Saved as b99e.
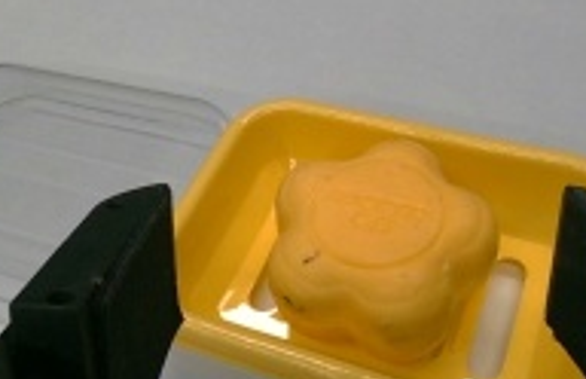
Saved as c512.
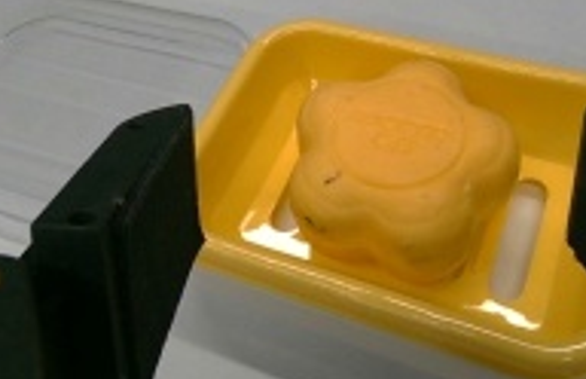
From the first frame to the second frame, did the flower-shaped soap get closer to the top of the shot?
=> yes
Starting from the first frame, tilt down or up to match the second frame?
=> down
